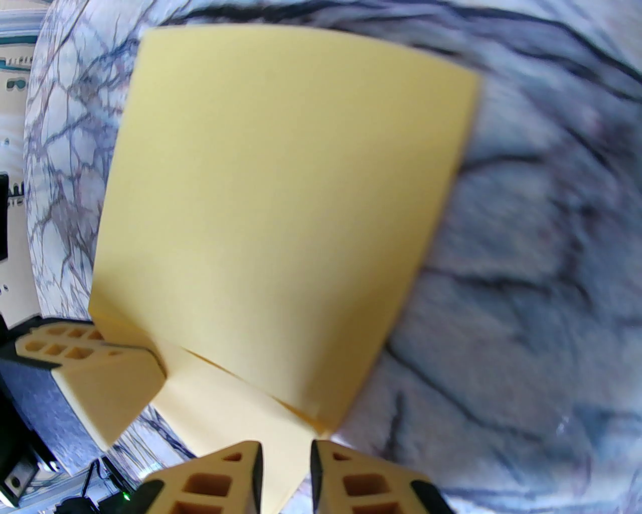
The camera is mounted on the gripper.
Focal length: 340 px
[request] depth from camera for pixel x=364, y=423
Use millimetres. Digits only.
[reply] 90
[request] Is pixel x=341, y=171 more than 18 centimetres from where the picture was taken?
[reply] No
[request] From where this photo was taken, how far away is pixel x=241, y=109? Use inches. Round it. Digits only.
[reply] 3
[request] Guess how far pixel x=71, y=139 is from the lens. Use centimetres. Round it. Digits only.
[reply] 19
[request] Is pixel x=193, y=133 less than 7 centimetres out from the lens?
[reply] No
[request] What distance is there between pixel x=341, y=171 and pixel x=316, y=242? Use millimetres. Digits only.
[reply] 19
